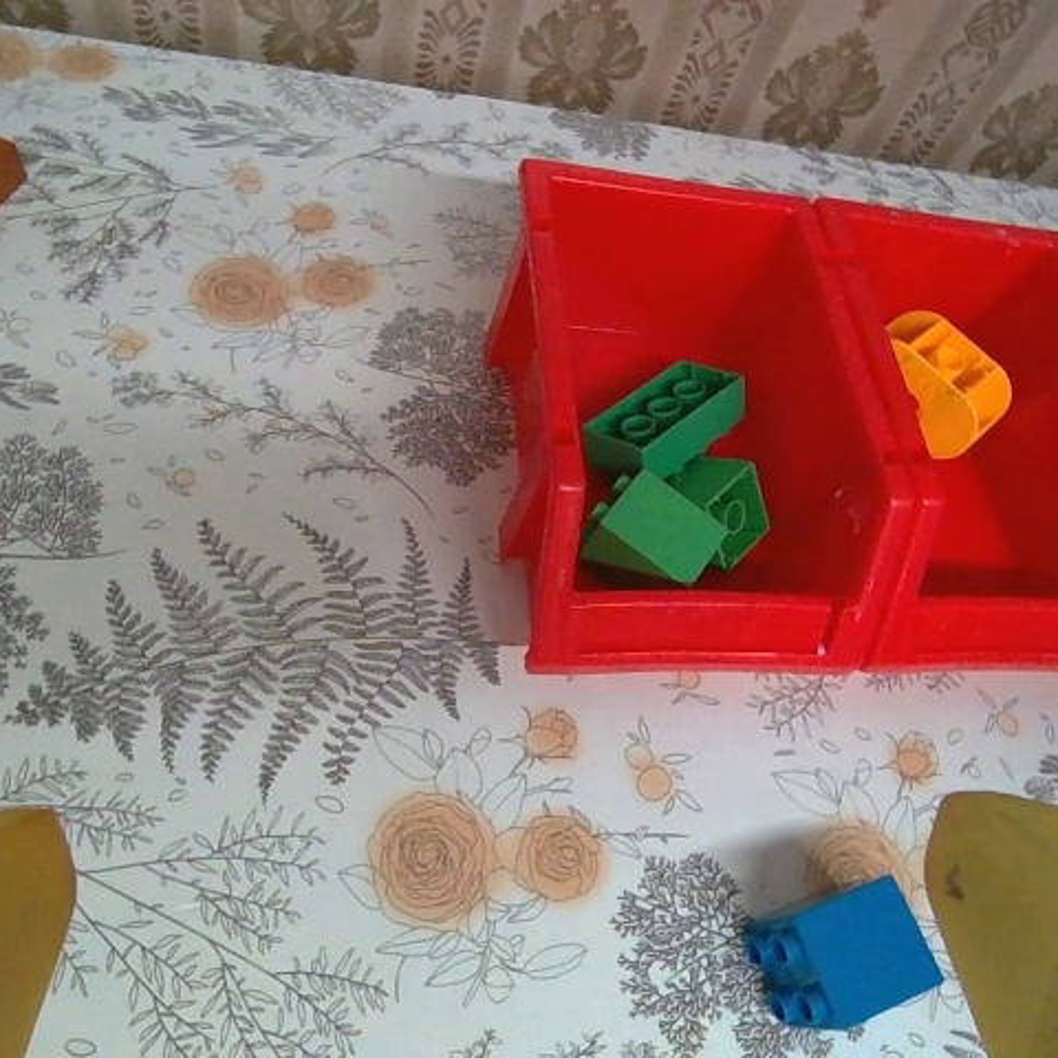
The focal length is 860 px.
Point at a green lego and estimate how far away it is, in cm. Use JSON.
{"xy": [721, 486], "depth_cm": 32.1}
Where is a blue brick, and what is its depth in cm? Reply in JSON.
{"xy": [843, 957], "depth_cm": 24.8}
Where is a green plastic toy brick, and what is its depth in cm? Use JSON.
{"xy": [657, 428], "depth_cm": 33.9}
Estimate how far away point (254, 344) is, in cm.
35.0
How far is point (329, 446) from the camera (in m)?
0.334
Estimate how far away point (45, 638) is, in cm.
27.9
